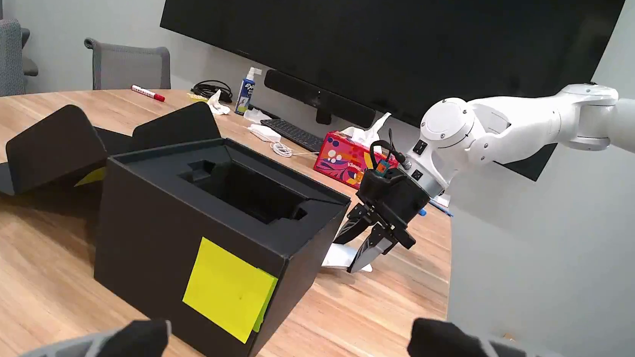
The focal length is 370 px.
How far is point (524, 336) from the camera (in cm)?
156.2
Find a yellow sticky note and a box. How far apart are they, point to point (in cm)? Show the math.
Yellow sticky note: pixel (230, 290), depth ≈ 35.3 cm
Box: pixel (213, 235), depth ≈ 33.7 cm
Offset in the image plane ≈ 5.5 cm
Depth offset = 35.3 - 33.7 = 1.6 cm
Distance = √(offset in the image plane² + depth offset²) = √(5.5² + 1.6²) = 5.7 cm
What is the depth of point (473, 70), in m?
1.208
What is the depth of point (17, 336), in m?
0.316
